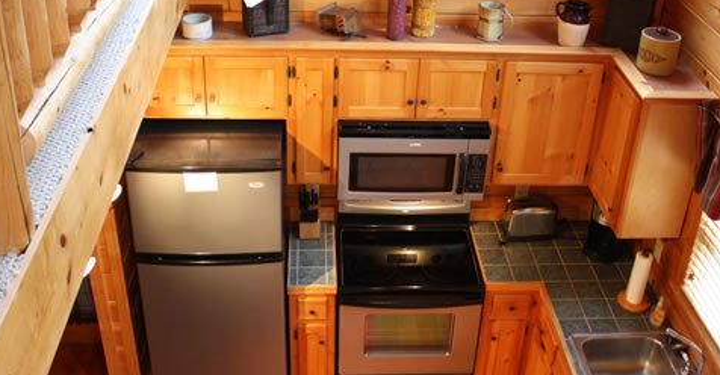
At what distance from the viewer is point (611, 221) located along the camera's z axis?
365 cm

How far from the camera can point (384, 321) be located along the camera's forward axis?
4103 millimetres

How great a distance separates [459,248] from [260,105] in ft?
3.97

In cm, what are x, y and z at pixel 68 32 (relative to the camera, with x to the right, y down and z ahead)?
(-63, -33, 188)

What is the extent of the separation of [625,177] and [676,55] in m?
0.53

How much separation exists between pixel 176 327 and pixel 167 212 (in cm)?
63

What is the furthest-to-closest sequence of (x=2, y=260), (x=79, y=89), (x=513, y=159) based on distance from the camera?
(x=513, y=159)
(x=79, y=89)
(x=2, y=260)

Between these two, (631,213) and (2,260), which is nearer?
(2,260)

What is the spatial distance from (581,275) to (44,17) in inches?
121

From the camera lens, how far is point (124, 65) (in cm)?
216

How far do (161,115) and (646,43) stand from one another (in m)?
2.08

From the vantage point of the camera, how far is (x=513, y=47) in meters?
3.71

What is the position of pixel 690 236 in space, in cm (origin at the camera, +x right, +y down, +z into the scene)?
(138, 20, 353)

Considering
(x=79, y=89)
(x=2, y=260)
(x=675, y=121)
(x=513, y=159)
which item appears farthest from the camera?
(x=513, y=159)

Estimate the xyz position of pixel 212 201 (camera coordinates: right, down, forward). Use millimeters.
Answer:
(-626, 62, 3680)

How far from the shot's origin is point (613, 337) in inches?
148

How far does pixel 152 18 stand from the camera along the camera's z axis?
260cm

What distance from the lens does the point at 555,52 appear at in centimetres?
371

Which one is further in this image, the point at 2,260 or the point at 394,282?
the point at 394,282

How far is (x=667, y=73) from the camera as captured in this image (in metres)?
3.44

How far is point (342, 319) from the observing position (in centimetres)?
404

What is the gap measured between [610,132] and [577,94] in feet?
0.76

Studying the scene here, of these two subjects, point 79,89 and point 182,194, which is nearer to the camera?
point 79,89
